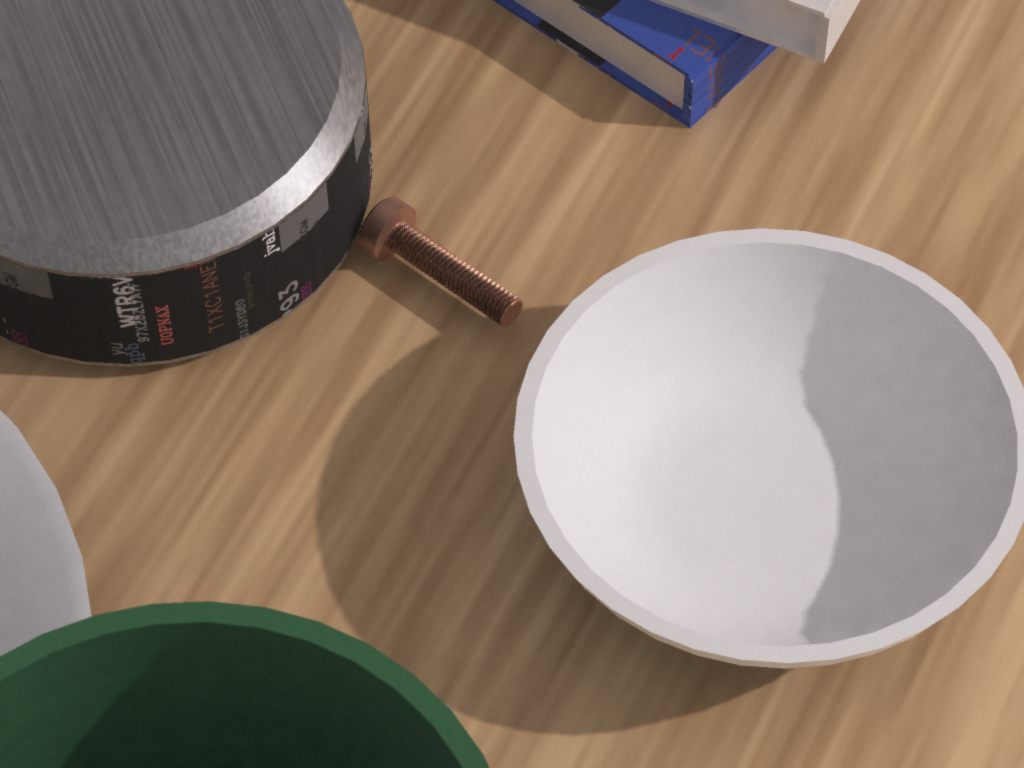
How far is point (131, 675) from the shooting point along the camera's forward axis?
15.08 inches

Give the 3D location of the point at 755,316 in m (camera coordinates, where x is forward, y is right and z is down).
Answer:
(0.524, 0.042, -0.012)

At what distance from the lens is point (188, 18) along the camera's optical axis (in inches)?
21.04

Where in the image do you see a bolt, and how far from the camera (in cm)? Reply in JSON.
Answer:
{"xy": [433, 259], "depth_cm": 53.8}

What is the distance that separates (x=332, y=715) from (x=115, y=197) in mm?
152

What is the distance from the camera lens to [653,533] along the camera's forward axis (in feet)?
1.67

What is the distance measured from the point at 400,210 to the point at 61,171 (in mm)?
62

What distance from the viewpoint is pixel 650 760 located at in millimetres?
489

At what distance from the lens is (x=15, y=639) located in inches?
19.07

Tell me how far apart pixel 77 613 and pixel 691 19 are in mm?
166

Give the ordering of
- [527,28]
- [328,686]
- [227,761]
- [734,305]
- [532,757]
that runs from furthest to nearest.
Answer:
[527,28]
[734,305]
[532,757]
[227,761]
[328,686]

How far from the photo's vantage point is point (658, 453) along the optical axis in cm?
51.8

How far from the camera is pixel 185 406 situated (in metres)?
0.53

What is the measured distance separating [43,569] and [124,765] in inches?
3.62

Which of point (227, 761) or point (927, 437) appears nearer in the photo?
point (227, 761)

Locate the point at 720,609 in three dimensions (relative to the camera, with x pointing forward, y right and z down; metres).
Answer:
(0.500, 0.035, 0.037)

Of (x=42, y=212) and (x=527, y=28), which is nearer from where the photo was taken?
(x=42, y=212)

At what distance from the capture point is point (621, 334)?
20.34 inches
